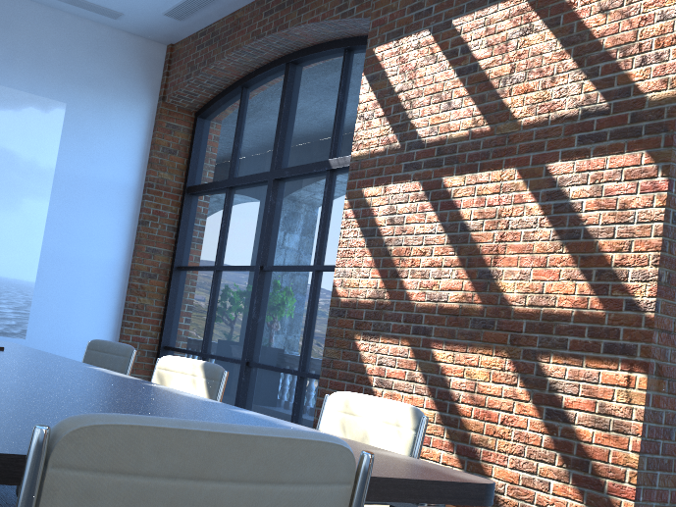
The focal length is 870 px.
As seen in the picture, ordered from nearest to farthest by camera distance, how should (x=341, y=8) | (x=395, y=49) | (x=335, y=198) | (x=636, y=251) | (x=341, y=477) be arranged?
(x=341, y=477) < (x=636, y=251) < (x=395, y=49) < (x=341, y=8) < (x=335, y=198)

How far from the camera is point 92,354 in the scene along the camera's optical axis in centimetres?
534

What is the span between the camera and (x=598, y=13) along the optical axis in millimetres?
4348

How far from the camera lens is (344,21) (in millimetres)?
6418

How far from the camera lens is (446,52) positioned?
525 cm

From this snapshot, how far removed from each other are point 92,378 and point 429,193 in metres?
2.44

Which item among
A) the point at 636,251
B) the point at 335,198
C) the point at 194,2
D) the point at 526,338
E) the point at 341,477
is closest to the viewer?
the point at 341,477

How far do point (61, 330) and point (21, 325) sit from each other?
402mm

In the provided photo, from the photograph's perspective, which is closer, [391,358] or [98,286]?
[391,358]

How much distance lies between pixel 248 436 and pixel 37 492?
0.30m

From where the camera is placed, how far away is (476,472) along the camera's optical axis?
14.6 feet

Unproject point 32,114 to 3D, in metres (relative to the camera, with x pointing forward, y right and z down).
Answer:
(8.28, -2.96, -1.35)

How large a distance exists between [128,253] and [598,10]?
575 centimetres

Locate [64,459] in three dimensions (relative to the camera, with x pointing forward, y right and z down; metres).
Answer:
(1.12, -0.36, 0.27)

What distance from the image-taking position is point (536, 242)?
4.40 m

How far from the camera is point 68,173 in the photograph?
847cm

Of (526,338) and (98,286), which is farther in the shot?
(98,286)

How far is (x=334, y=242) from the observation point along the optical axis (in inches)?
265

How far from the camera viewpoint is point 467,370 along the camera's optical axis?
4.62 meters

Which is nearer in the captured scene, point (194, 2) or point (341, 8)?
point (341, 8)

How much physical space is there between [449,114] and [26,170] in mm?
4806

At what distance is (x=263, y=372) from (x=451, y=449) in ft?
9.53

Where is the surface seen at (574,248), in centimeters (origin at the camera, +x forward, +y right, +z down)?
(420, 111, -2)
